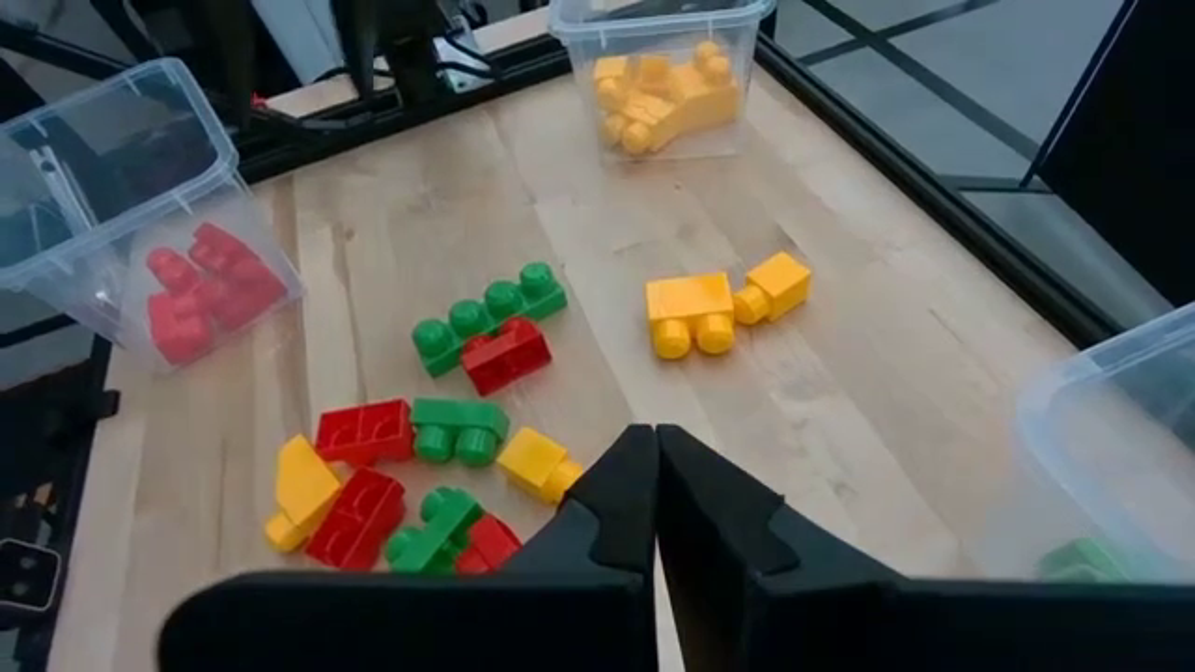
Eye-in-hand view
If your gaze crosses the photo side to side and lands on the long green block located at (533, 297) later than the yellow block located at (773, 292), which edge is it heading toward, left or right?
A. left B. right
A.
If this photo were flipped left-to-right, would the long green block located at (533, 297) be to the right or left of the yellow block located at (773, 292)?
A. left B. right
B.
